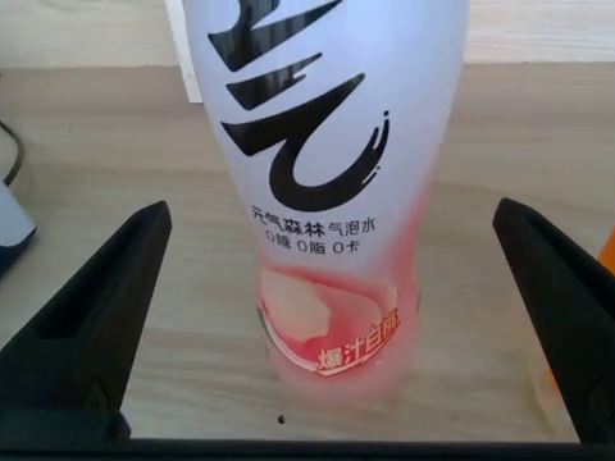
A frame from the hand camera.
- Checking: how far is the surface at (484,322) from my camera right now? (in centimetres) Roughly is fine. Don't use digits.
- twenty-one centimetres
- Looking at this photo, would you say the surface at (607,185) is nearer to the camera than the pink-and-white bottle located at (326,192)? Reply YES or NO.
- NO
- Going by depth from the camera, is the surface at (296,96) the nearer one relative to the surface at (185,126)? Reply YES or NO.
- YES
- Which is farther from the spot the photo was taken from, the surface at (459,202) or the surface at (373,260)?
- the surface at (459,202)
